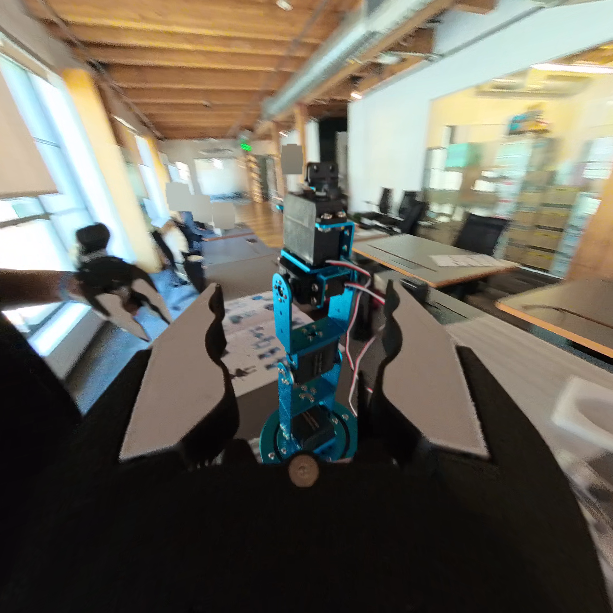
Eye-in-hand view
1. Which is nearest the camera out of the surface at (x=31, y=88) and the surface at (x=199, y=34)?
the surface at (x=31, y=88)
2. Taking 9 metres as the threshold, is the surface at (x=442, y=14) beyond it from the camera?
nope
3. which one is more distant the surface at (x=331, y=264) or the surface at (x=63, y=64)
the surface at (x=63, y=64)
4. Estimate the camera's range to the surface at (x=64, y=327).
roughly 2.39 metres
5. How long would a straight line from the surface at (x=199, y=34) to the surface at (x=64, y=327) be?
roughly 4.33 metres
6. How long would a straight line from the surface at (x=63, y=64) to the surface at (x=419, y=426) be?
roughly 5.69 metres
